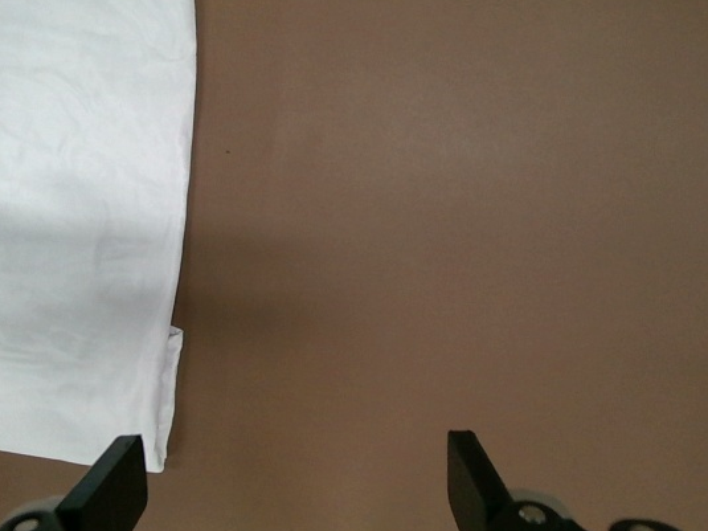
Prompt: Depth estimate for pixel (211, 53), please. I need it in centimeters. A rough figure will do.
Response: ~58 centimeters

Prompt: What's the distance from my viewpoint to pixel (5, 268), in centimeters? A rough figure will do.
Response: ~60 centimeters

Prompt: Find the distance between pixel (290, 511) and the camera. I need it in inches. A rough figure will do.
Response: ~27 inches

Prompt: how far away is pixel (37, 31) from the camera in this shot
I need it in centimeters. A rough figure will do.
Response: ~57 centimeters

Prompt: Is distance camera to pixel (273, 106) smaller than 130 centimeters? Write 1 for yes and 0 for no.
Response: 1

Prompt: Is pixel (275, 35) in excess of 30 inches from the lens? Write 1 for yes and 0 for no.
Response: 0

